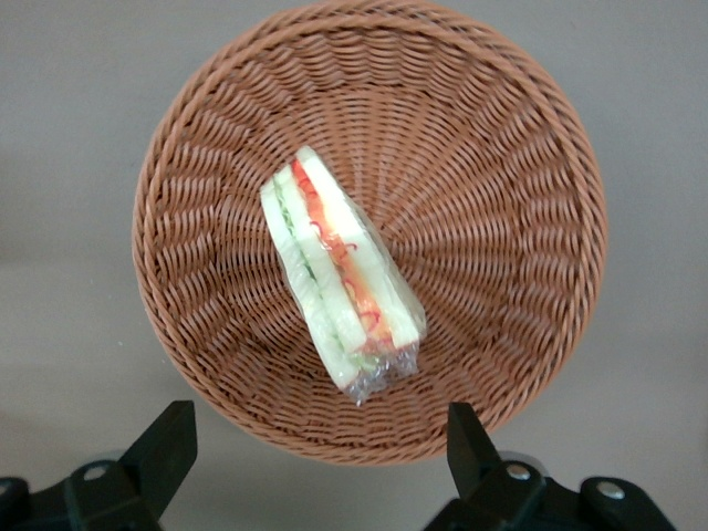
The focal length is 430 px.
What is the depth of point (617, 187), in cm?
30.9
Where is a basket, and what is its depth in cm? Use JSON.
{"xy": [444, 129], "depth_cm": 28.6}
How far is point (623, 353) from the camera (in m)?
0.336
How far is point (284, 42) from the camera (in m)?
0.241
